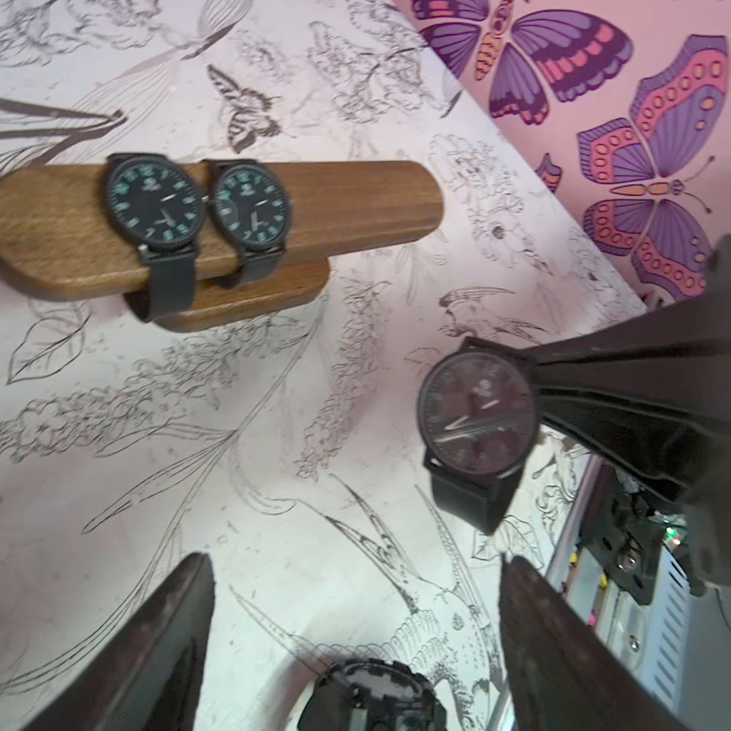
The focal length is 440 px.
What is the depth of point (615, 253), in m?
0.616
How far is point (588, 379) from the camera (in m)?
0.149
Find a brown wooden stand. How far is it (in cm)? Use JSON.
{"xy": [59, 254], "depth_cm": 16.9}
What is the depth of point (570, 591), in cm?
32.1
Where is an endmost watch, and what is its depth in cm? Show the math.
Location: (478, 413)
Edge pixels: (442, 509), (504, 347)
Apparent size = √((504 − 442)² + (509 − 347)²) = 173 px
True size ≈ 6.2 cm
Depth = focal length × true size / apparent size = 440 × 6.2 / 173 = 15.8 cm
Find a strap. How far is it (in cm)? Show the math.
Location: (173, 268)
Edge pixels: (158, 253), (167, 314)
Apparent size = √((167 − 158)² + (314 − 253)²) = 62 px
True size ≈ 2.9 cm
Depth = focal length × true size / apparent size = 440 × 2.9 / 62 = 20.6 cm
